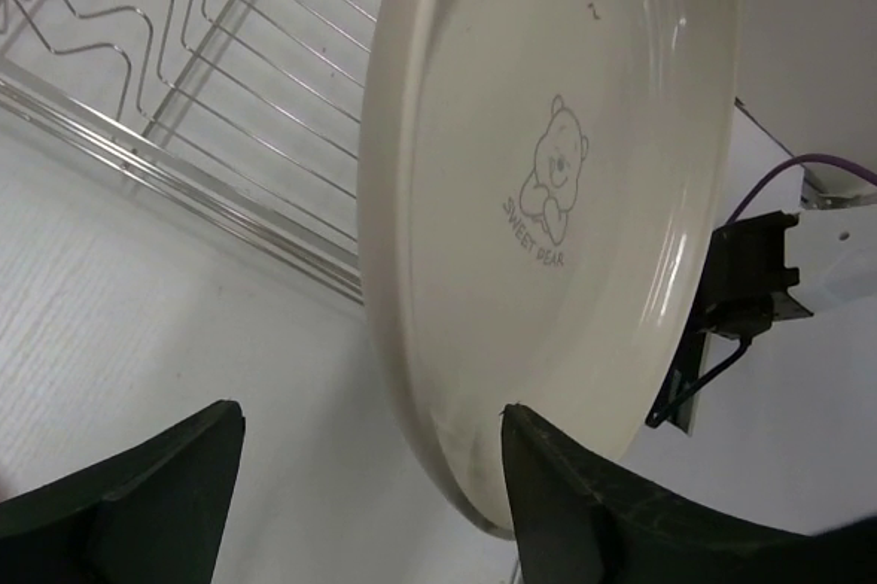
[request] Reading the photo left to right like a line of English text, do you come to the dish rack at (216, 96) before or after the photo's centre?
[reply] before
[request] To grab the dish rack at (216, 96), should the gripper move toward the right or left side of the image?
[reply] left
